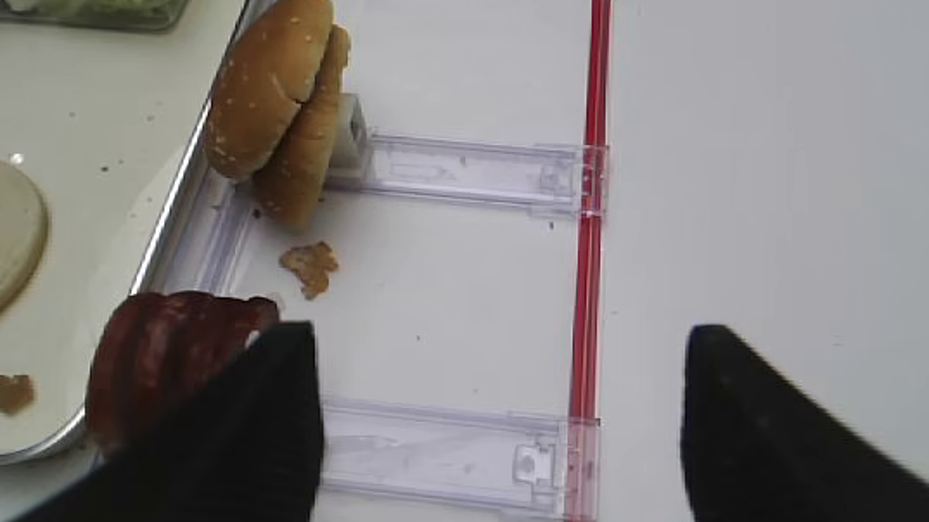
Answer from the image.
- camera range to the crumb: 373mm.
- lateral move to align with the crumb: Left 84mm.
